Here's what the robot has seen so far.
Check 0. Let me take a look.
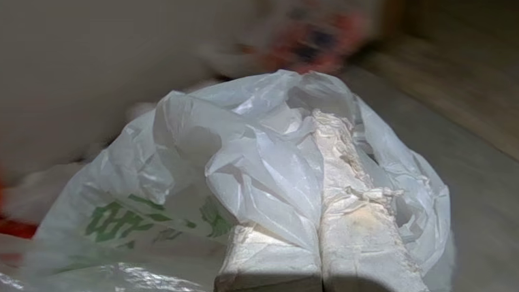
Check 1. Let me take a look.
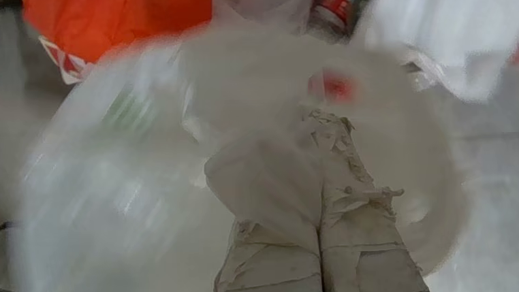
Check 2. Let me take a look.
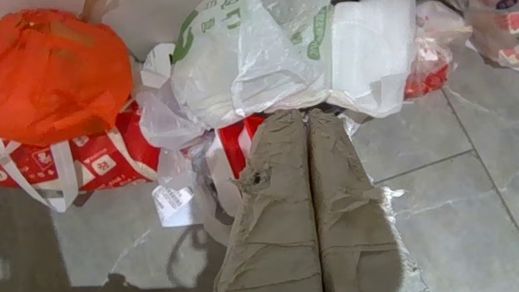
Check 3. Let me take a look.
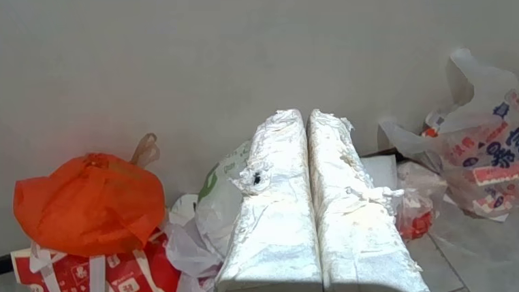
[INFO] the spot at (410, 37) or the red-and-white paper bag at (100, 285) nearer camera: red-and-white paper bag at (100, 285)
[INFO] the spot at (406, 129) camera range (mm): 1086
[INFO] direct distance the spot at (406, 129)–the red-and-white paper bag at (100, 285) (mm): 771
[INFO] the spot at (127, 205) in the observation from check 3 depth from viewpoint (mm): 748
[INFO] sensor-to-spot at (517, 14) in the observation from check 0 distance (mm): 1305
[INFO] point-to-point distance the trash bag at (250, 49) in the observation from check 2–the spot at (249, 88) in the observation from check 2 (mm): 59
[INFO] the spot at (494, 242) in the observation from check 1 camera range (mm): 758
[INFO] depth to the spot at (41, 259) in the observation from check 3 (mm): 723
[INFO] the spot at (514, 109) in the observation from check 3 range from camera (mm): 903
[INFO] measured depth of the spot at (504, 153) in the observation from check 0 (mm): 998
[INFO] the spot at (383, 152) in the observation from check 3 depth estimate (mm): 1120
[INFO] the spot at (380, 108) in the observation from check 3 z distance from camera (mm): 1017
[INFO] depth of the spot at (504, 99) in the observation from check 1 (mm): 758
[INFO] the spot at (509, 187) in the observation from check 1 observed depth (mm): 756
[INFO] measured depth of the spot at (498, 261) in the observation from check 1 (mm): 757
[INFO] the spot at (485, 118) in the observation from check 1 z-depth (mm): 763
